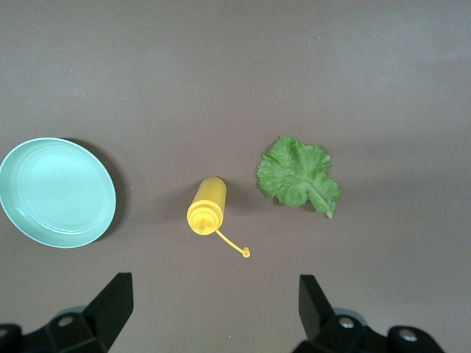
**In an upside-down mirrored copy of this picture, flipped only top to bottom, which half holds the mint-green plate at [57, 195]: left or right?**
left

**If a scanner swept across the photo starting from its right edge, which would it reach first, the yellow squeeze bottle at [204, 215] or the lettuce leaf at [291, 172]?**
the lettuce leaf

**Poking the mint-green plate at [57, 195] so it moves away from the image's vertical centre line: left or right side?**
right

